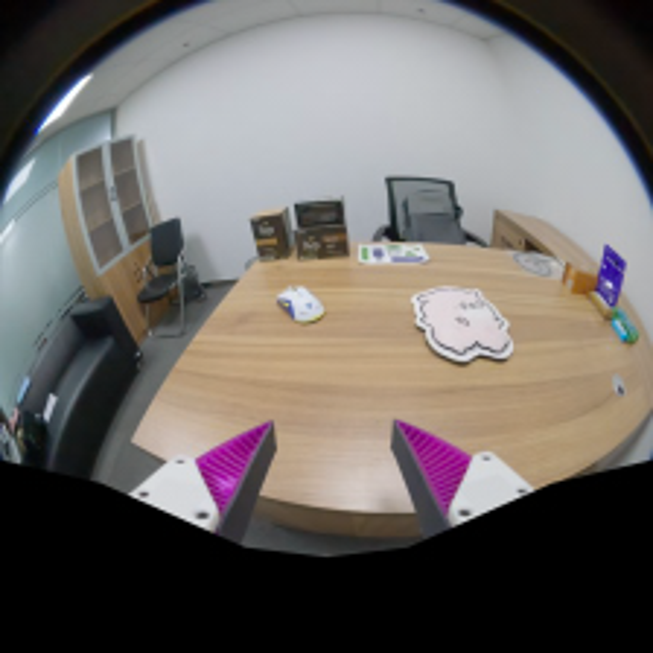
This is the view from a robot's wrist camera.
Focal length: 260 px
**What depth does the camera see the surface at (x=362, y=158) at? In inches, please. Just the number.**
59.6

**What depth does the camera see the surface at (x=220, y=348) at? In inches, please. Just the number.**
18.3

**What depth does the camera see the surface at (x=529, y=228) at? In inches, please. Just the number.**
36.5

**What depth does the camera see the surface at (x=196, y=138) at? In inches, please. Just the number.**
60.6

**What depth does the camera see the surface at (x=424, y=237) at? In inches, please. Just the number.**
47.7

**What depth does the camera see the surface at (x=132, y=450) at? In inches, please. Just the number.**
40.7

